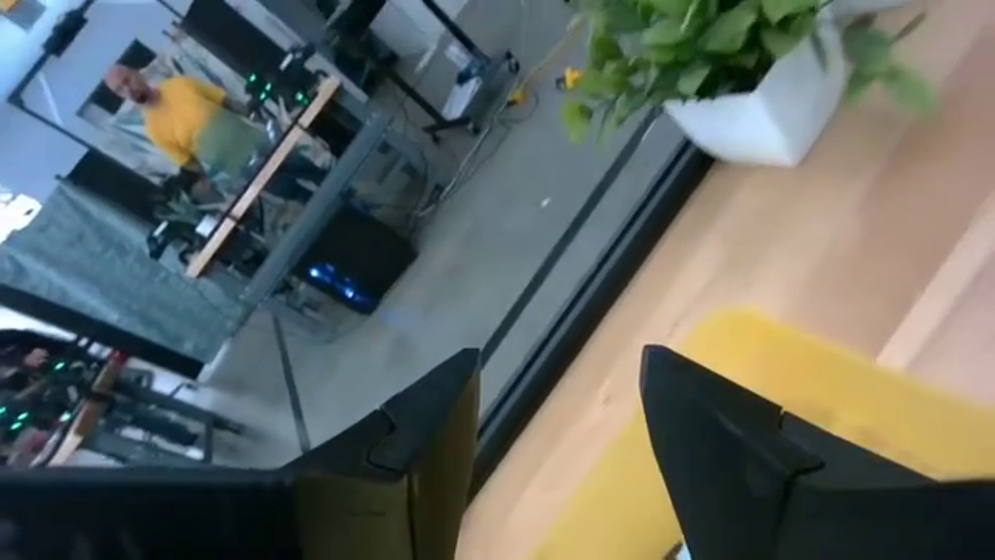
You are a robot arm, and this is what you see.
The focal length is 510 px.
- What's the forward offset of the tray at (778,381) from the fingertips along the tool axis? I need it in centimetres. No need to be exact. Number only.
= 9
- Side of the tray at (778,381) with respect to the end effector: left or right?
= right
